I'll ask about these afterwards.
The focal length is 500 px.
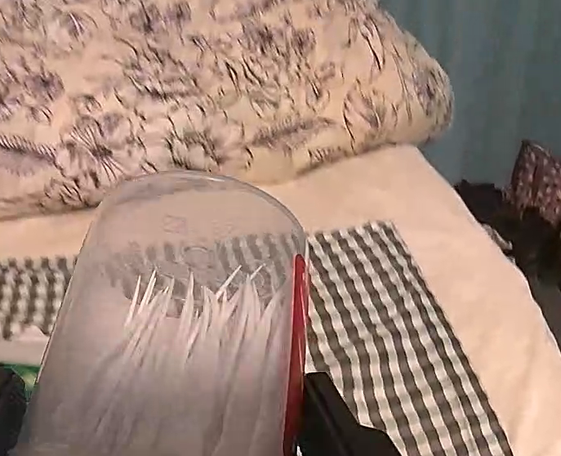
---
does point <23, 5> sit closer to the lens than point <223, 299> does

Nope

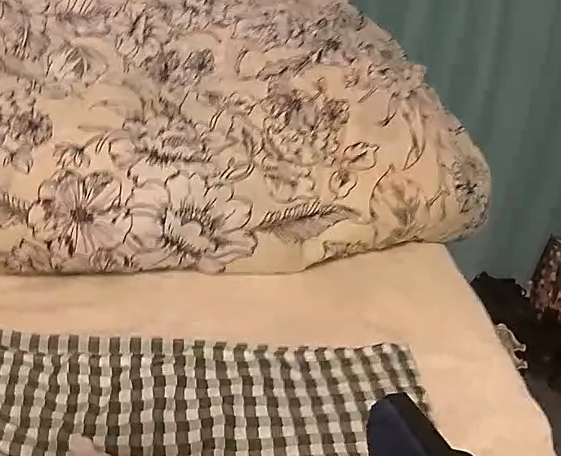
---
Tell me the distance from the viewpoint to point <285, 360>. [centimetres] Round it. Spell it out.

Forty-three centimetres

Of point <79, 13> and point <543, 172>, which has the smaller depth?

Point <79, 13>

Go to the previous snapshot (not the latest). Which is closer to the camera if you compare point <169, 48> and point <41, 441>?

Point <41, 441>

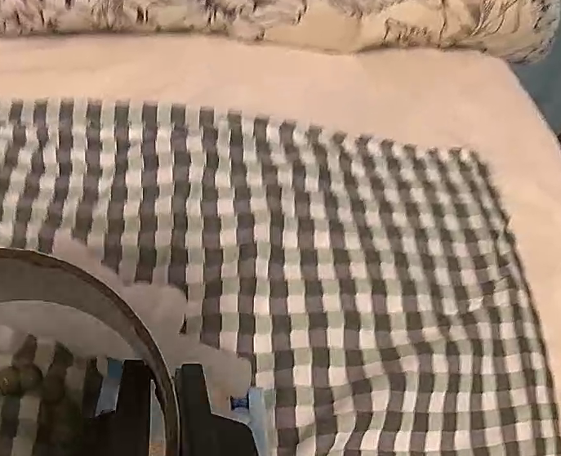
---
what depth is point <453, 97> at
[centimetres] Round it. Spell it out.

Forty-five centimetres

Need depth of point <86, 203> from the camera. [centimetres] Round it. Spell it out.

Twenty-seven centimetres

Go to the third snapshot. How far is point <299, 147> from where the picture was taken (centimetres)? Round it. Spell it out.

Thirty-three centimetres

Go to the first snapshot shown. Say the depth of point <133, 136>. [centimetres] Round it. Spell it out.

Fifty-six centimetres

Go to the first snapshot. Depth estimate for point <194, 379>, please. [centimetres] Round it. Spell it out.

Ten centimetres

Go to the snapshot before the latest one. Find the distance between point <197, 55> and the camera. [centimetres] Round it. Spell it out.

Sixty-seven centimetres

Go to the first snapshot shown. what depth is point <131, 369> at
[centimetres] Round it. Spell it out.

Ten centimetres

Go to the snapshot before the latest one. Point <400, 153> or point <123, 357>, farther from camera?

Point <400, 153>

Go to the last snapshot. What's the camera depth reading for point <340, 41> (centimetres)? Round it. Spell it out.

Forty-three centimetres

